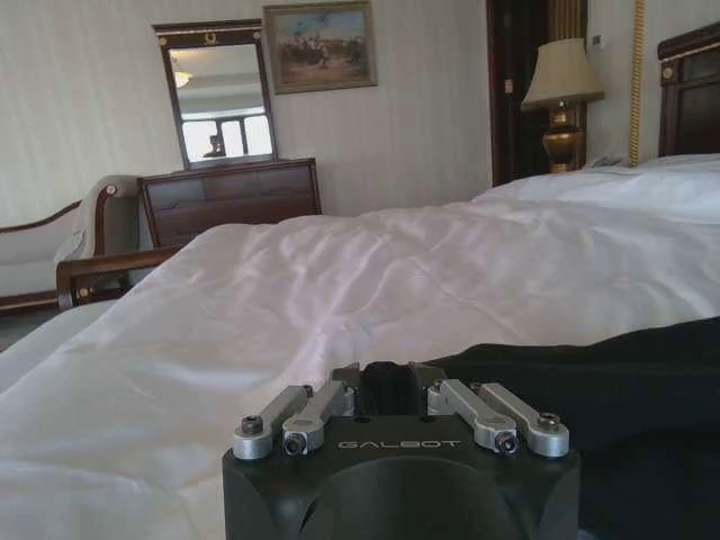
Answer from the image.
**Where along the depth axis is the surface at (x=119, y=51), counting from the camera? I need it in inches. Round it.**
121 in

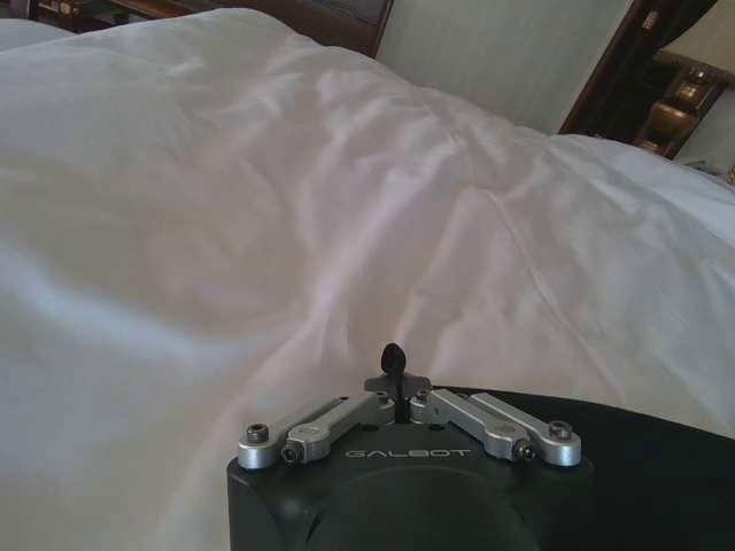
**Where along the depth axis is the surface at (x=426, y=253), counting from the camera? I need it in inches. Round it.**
14 in

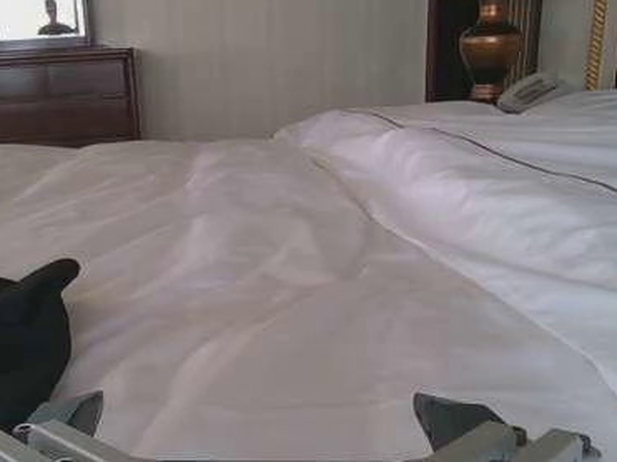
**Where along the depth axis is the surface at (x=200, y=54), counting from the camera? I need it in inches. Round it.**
138 in

